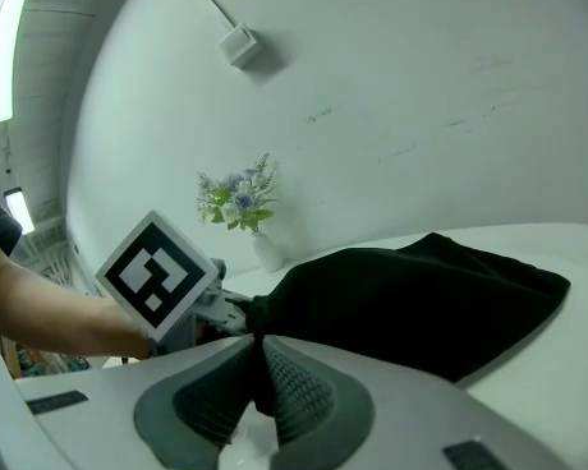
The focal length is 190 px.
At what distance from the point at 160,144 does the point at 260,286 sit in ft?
2.09

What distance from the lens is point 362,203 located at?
1.519 feet

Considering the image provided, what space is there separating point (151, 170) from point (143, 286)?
31.28 inches

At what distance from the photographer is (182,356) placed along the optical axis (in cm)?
6.9

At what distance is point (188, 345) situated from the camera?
10.8cm

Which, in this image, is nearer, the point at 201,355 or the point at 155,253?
the point at 201,355

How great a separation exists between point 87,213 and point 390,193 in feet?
5.64

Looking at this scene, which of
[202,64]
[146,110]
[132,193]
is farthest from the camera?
[132,193]

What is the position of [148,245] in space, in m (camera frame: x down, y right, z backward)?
(0.007, -0.091, -0.101)

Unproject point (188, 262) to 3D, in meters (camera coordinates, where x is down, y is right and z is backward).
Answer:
(0.017, -0.066, -0.109)

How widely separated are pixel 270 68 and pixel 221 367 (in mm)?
574

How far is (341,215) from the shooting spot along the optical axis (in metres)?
0.49

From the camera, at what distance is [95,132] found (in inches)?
27.39

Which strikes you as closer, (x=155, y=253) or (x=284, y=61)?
(x=155, y=253)

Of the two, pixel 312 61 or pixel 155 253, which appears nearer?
pixel 155 253

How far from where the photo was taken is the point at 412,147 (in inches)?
14.97

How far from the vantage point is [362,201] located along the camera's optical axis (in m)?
0.46

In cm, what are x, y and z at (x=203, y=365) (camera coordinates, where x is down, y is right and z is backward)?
(5.5, -3.5, -6.5)

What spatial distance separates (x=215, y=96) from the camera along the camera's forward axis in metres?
0.46

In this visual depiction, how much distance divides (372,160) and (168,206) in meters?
0.74

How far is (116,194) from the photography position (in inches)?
31.69

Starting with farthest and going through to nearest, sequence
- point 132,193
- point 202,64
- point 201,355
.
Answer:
1. point 132,193
2. point 202,64
3. point 201,355

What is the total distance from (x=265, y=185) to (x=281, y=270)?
241mm
